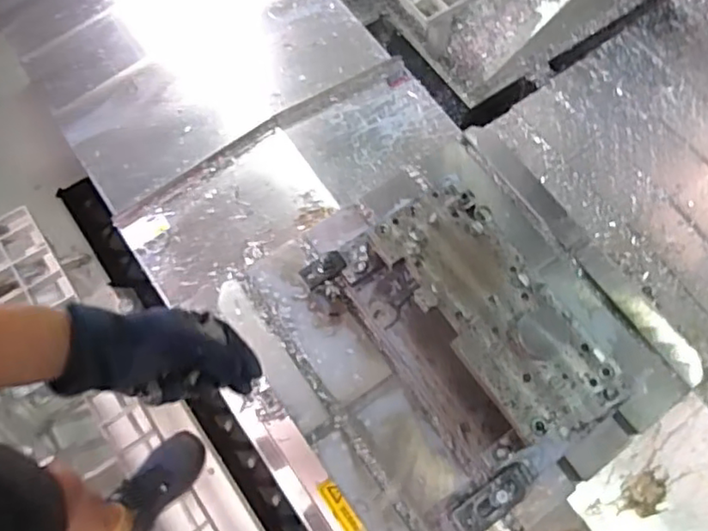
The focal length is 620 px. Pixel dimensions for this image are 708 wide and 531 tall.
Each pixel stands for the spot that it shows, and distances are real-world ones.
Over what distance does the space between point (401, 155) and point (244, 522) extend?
0.860m

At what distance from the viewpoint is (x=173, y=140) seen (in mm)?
1341

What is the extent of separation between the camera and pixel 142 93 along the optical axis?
1397 millimetres

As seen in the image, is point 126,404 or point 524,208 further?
point 126,404

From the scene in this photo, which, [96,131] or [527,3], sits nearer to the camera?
[96,131]

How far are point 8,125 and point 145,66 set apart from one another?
560mm

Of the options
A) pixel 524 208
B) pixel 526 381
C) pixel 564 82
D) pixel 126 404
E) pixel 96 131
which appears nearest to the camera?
pixel 526 381

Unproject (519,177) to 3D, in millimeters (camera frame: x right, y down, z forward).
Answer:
(306, -163, 1123)

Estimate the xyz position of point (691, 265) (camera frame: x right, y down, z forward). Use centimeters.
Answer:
(81.5, 0.1, 144.2)

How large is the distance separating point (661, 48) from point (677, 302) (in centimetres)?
73.5

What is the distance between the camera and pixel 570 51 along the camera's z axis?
1.805 m

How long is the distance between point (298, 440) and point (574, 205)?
0.899m

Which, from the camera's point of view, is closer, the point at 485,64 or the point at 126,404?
the point at 126,404

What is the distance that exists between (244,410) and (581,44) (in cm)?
144.1

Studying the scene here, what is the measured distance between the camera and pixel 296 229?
123.8 centimetres

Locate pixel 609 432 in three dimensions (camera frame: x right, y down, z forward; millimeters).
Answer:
(403, 264, 949)

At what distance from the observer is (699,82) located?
161.6cm

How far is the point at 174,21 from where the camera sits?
1.460m

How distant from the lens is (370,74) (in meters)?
1.381

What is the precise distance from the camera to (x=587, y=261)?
1057mm

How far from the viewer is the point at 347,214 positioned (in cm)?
110.5

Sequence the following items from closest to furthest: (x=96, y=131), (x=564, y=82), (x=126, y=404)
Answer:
(x=126, y=404) → (x=96, y=131) → (x=564, y=82)

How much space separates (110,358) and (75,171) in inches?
55.12
